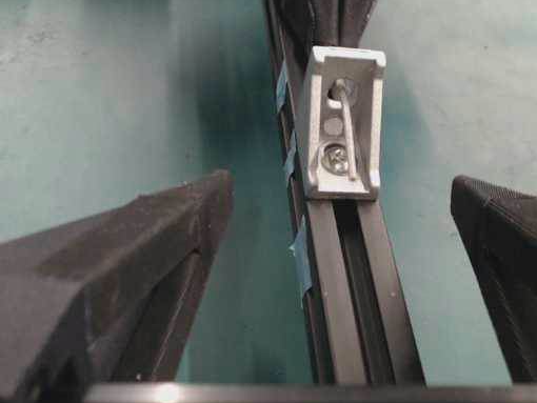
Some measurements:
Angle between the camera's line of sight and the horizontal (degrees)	49
